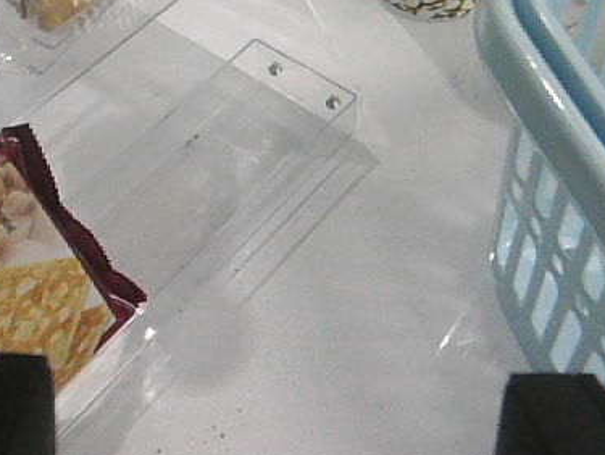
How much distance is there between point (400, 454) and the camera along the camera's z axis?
0.369 metres

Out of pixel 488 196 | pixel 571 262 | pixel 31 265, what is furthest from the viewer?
pixel 488 196

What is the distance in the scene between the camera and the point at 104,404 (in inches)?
15.02

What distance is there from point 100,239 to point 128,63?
13.6 cm

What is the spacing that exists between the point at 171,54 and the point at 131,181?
4.13 inches

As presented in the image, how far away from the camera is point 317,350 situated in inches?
15.66

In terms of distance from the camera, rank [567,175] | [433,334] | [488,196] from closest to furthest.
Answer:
1. [567,175]
2. [433,334]
3. [488,196]

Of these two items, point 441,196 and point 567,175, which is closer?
point 567,175

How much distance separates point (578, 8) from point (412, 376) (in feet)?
0.604

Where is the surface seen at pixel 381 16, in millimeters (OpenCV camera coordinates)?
(53, -141, 533)

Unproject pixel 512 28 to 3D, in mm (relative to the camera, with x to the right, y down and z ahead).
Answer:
(68, -65, 261)

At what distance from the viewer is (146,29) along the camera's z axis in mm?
528

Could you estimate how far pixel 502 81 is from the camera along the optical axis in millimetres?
265

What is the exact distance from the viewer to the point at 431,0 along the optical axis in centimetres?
51.5

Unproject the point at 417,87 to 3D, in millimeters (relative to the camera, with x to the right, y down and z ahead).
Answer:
(72, -87, 497)

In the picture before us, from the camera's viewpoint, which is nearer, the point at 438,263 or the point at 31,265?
the point at 31,265

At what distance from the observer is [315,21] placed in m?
0.532

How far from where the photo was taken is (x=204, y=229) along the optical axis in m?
0.439

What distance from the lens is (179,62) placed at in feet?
1.681

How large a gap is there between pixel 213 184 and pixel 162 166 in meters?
0.034

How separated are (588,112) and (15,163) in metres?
0.213

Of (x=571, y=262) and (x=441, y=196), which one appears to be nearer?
(x=571, y=262)
